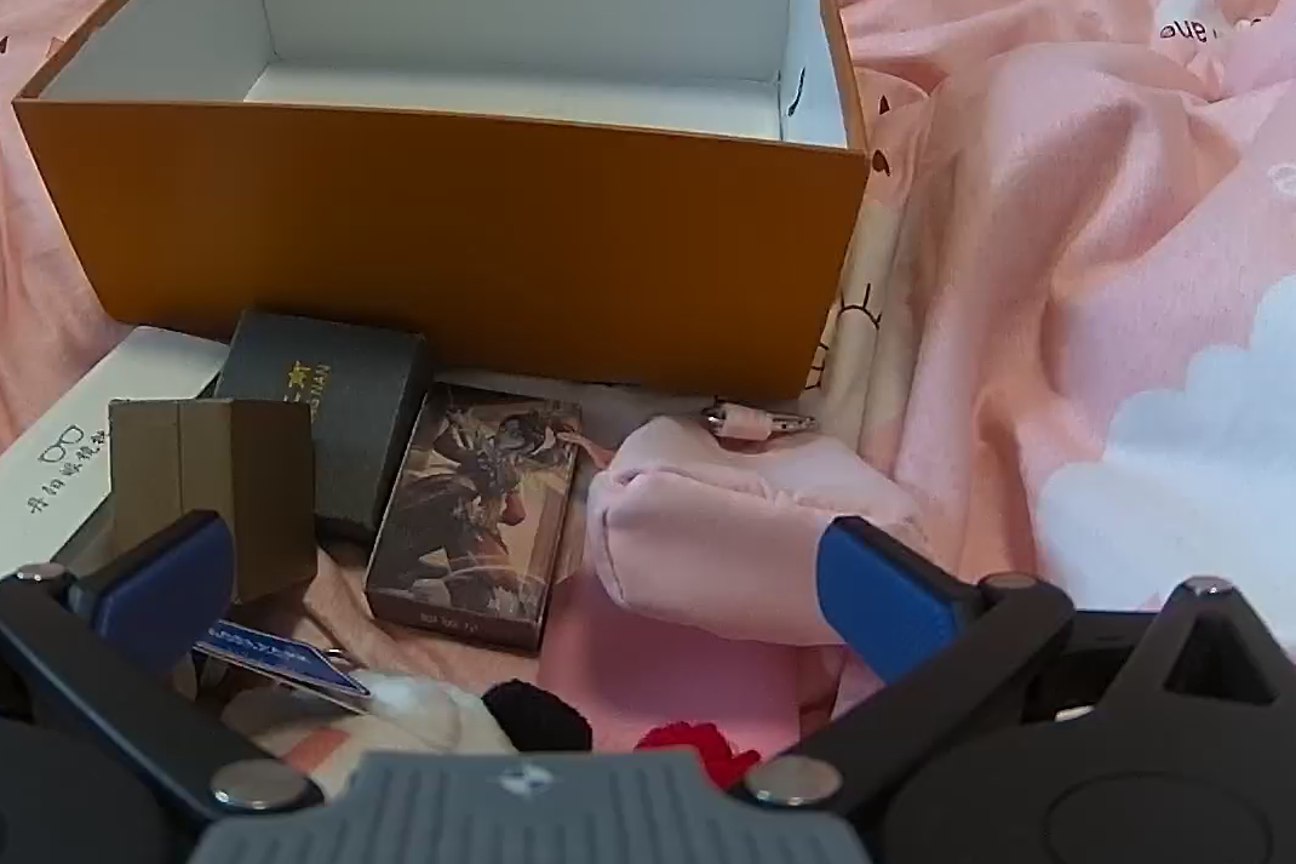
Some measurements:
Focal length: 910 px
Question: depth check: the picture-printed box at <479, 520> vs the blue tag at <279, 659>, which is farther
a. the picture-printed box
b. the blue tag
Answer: a

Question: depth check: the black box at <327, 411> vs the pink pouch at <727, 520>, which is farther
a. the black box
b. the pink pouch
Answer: a

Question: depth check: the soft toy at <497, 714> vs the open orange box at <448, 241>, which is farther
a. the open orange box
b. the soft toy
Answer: a

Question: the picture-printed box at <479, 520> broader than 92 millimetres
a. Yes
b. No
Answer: b

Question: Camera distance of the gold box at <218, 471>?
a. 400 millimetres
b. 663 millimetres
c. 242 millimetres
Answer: c

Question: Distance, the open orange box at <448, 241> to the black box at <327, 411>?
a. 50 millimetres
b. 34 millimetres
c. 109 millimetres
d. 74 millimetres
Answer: d

